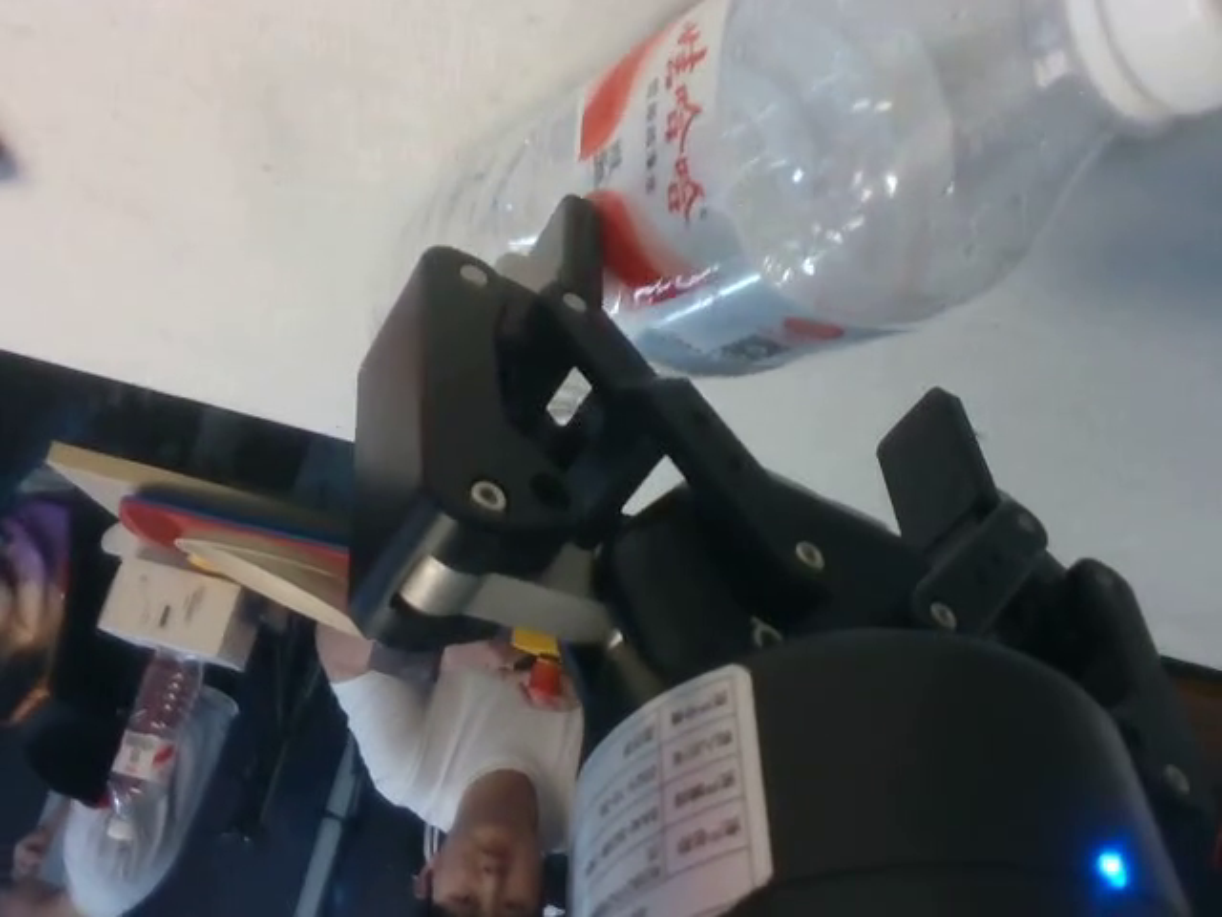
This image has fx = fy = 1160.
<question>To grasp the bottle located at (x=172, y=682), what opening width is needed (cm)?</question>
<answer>Roughly 6.2 centimeters.</answer>
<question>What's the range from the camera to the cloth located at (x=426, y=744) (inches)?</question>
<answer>Roughly 73.0 inches.</answer>
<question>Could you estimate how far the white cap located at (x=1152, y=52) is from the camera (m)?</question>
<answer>About 0.155 meters.</answer>
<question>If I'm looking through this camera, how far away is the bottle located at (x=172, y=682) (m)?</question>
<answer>Depth: 1.436 meters.</answer>
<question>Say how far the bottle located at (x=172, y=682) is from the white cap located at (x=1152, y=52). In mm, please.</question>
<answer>About 1453 millimeters, straight-line.</answer>
